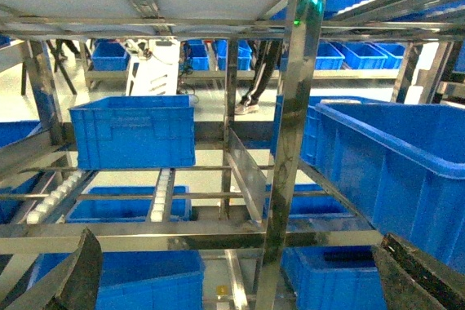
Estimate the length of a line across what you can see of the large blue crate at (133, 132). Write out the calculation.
Real span ≈ 30.4 cm
Edges: (75, 133), (194, 131)
Apparent span = √((194 − 75)² + (133 − 131)²) = 119 px
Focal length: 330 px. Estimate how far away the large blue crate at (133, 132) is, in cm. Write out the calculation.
Distance = focal length × real span / apparent span = 330 × 30.4 / 119 = 84.3 cm
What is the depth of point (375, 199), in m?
0.577
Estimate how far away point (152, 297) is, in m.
0.821
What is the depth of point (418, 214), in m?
0.458
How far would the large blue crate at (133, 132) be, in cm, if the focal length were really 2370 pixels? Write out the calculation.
Distance = focal length × real span / apparent span = 2370 × 30.4 / 119 = 605.4 cm
